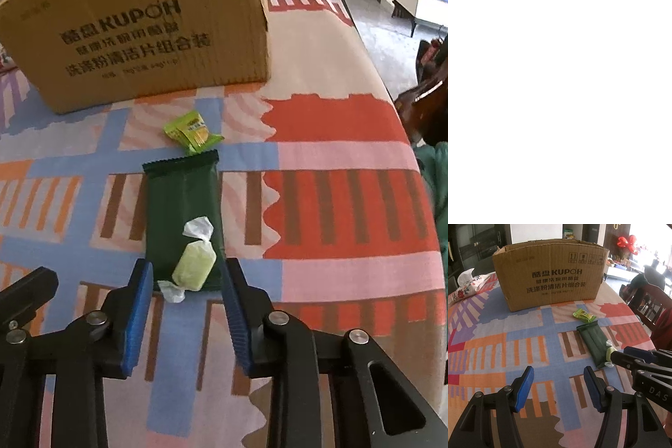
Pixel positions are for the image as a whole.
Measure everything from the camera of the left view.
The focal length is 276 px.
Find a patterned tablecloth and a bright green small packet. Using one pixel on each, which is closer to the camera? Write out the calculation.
Patterned tablecloth: pixel (338, 162), depth ≈ 16.7 cm
Bright green small packet: pixel (192, 132), depth ≈ 19.5 cm
Compare the depths: 16.7 < 19.5
Answer: patterned tablecloth
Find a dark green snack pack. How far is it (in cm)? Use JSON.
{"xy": [183, 210], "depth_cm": 16.6}
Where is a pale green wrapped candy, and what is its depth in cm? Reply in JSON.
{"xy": [194, 262], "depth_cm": 14.0}
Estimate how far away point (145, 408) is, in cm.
12.0
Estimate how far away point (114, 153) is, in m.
0.223
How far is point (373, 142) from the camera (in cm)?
16.7
